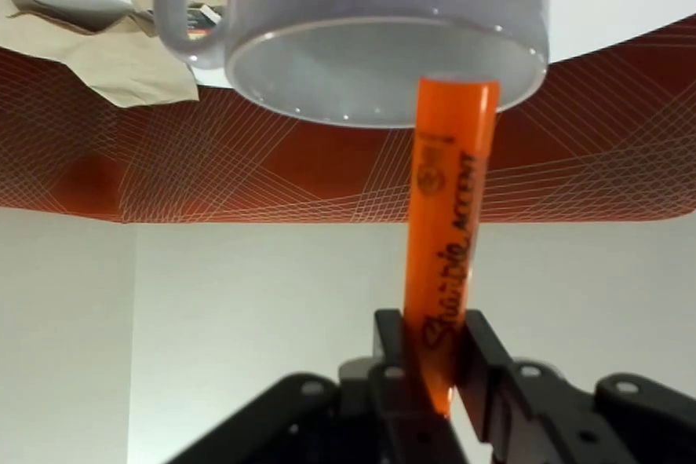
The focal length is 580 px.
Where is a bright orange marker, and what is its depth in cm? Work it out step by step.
Position in the image: (455, 112)
Edge pixels: (408, 238), (473, 248)
Apparent span = √((473 - 408)² + (248 - 238)²) = 66 px
Physical span ≈ 1.6 cm
Depth = focal length × physical span / apparent span = 580 × 1.6 / 66 = 14.1 cm
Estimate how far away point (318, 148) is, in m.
1.250
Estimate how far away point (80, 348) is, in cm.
161.0
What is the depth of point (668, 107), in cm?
94.0
